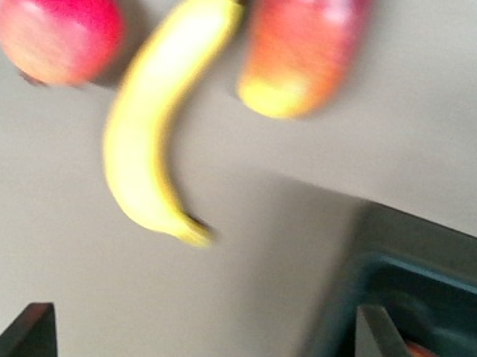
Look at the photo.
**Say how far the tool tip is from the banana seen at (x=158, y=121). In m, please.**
0.208 m.

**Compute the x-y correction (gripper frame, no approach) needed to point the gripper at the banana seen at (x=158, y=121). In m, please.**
Left: 0.045 m, up: 0.058 m.

